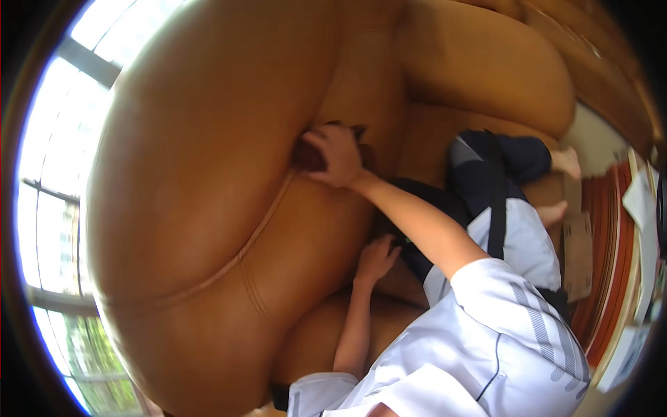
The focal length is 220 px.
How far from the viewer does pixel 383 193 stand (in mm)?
312

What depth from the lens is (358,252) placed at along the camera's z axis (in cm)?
44.3

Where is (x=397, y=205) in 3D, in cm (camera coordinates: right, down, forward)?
(6.8, -0.8, 28.9)

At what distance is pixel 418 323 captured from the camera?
249mm

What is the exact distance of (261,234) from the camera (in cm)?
31.9

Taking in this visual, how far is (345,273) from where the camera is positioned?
42.4 cm

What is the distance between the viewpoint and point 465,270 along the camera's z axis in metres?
0.18

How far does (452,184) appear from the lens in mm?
432

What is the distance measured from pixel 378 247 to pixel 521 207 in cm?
29.4

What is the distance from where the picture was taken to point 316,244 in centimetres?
37.8

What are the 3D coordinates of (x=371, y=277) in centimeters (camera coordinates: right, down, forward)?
(4.5, 12.4, 38.7)

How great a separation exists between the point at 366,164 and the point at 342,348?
35.1 cm

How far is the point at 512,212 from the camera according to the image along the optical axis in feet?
0.96

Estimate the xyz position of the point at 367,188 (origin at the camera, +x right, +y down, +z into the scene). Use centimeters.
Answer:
(3.1, -3.5, 33.9)
